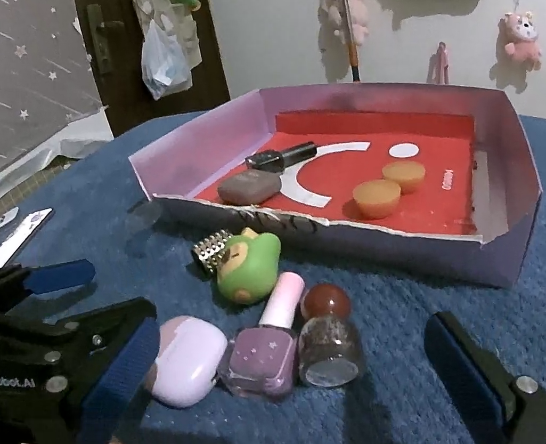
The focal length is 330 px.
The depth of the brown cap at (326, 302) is 16.1 cm.
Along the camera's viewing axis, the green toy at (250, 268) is 18.4 cm out.
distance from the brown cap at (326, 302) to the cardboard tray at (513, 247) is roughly 10.6 cm
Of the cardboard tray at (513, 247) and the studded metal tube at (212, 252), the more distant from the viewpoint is the studded metal tube.
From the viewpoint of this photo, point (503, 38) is 94.8 cm away.
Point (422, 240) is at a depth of 16.1 cm.
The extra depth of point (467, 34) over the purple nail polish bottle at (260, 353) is 86.8 cm.
